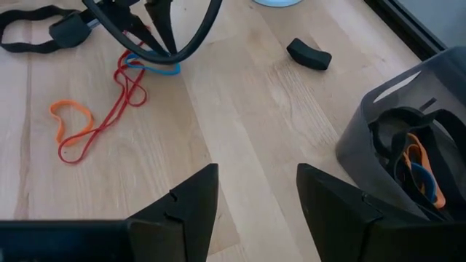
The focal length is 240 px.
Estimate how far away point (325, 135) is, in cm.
25.9
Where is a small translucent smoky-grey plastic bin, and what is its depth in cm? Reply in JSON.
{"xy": [431, 84], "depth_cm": 24.1}
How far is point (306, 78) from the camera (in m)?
0.295
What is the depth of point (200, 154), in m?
0.252
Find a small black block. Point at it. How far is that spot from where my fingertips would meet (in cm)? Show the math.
Where the fingertips would meet: pixel (257, 172), depth ≈ 10.9 cm
Small black block: pixel (313, 58), depth ≈ 28.9 cm
Forward = object depth - fingertip depth = 28.9 - 10.9 = 18.0 cm
Right of the fingertips ≈ 8.7 cm
Down from the fingertips ≈ -11.0 cm
Straight-line distance = √(forward² + right² + down²) = √(18.0² + 8.7² + (-11.0)²) = 22.8 cm
